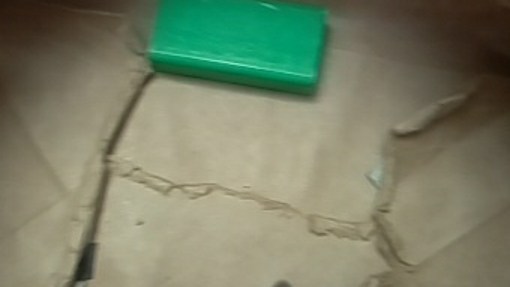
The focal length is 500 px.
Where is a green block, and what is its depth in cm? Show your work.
Pixel: (216, 36)
Endpoints: (155, 28), (321, 52)
Apparent span = sqrt((321 - 155)^2 + (52 - 28)^2) = 168 px
Physical span: about 6.0 cm
Depth = focal length * physical span / apparent span = 500 * 6.0 / 168 = 17.9 cm
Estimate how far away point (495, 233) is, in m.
0.17
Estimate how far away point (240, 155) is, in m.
0.18
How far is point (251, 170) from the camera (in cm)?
18.2
